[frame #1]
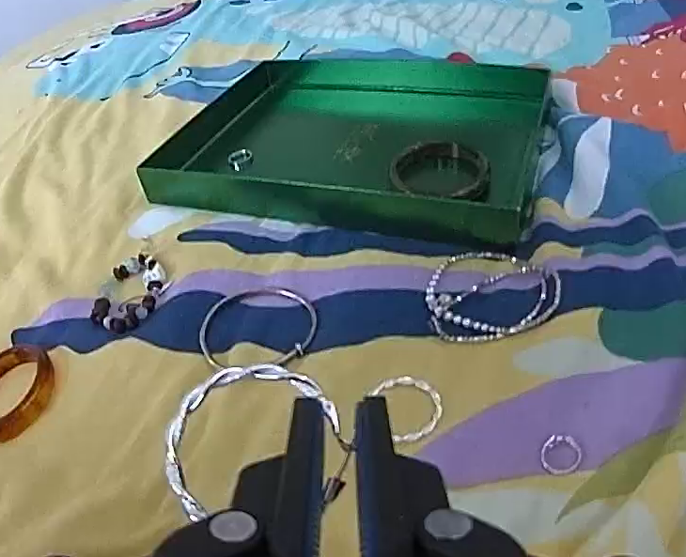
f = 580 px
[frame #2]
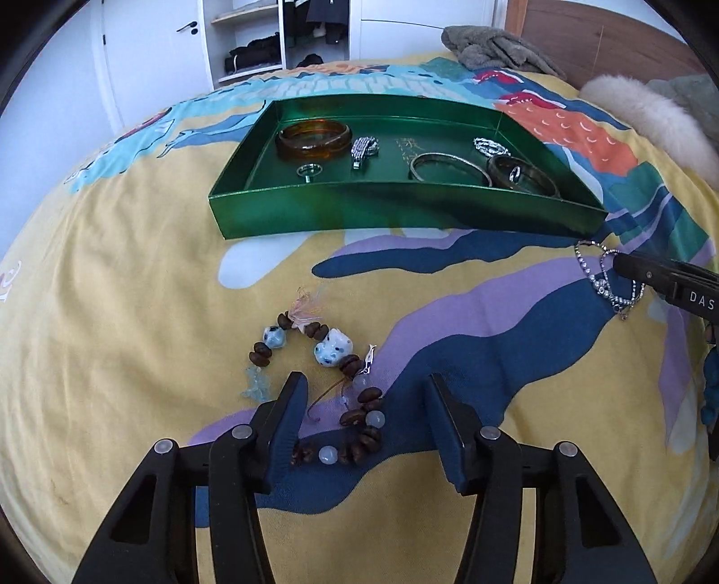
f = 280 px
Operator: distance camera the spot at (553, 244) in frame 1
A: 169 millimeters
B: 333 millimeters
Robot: B: 333 millimeters
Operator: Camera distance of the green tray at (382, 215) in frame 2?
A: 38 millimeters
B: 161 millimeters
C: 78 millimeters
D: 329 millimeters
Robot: B: 161 millimeters
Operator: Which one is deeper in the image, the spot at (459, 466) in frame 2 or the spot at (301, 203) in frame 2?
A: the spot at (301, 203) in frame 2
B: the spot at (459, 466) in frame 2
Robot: A: the spot at (301, 203) in frame 2
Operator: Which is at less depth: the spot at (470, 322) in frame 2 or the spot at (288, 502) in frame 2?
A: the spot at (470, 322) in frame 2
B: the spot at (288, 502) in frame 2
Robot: B: the spot at (288, 502) in frame 2
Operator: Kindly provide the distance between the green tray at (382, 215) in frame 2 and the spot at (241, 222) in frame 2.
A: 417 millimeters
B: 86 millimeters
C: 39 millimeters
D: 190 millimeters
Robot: B: 86 millimeters
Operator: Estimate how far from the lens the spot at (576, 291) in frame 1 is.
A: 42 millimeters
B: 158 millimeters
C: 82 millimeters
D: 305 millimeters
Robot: D: 305 millimeters
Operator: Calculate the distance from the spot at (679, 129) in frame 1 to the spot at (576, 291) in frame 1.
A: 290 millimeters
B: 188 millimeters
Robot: B: 188 millimeters
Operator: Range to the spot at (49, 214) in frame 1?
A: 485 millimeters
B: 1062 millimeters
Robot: A: 485 millimeters
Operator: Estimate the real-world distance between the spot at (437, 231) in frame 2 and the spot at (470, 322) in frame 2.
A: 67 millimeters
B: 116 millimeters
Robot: A: 67 millimeters
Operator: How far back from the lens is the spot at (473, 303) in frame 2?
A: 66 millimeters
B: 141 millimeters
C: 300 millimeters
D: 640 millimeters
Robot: B: 141 millimeters
